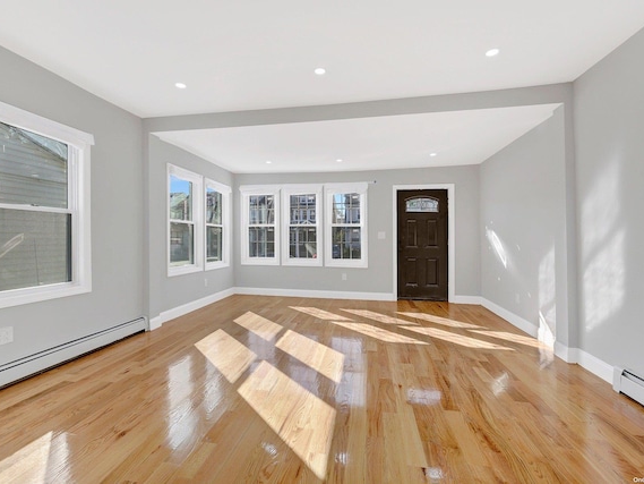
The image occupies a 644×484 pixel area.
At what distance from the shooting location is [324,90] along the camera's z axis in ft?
10.3

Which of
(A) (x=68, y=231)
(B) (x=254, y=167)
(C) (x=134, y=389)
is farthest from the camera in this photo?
(B) (x=254, y=167)

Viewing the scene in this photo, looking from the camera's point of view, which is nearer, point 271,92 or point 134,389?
point 134,389

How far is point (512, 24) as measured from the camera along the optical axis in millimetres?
2213

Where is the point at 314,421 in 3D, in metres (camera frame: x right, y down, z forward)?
(-0.05, 1.13, 2.00)

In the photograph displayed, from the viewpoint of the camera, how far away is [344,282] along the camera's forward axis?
6206 mm

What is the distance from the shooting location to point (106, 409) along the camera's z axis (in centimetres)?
211

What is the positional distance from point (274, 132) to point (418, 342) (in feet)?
9.87

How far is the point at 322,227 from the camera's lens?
6.29 m

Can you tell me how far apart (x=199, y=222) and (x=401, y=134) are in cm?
344

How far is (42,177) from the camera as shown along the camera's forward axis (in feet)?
9.17

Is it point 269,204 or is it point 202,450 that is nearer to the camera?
point 202,450

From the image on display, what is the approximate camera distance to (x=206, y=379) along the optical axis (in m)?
2.58

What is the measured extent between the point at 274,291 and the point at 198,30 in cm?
491

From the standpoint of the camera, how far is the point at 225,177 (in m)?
6.12

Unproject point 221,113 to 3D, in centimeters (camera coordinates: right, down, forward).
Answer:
(-119, -151, 369)

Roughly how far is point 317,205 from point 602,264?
444 cm

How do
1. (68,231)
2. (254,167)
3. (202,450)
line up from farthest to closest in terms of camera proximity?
(254,167), (68,231), (202,450)

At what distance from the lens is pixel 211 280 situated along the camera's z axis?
560 centimetres

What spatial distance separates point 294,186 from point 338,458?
523cm

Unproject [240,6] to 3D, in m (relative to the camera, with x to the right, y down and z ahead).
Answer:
(-0.52, -1.49, 1.99)

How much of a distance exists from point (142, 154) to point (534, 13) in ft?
13.5

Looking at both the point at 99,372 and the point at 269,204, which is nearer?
the point at 99,372
